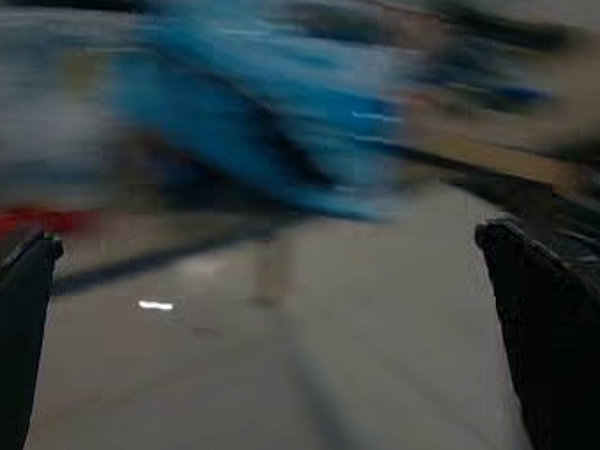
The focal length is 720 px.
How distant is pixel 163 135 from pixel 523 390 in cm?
35.1

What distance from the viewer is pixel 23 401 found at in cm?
8.7

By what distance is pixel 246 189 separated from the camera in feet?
1.424

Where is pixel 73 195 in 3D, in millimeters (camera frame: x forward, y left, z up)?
(390, 126, 17)

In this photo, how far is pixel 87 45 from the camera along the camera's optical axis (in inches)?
17.06

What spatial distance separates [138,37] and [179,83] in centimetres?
5.4

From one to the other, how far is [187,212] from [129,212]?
1.30 inches

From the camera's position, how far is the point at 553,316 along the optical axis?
0.304 feet

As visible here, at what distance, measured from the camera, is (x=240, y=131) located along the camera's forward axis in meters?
0.420

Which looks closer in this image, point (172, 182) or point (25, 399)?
point (25, 399)

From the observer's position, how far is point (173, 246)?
0.378m

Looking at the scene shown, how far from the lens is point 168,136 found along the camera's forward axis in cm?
42.4

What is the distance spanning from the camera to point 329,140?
1.434 feet

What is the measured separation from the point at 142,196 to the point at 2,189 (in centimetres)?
7.7

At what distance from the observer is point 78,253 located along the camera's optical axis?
0.357m

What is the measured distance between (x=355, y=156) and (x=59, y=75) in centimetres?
18.5

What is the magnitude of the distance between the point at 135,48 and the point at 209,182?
10.0 centimetres

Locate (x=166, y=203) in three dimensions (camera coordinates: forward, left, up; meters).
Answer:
(0.406, 0.076, 0.012)

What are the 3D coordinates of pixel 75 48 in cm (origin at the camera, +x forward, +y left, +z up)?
(42.9, 14.0, 11.0)
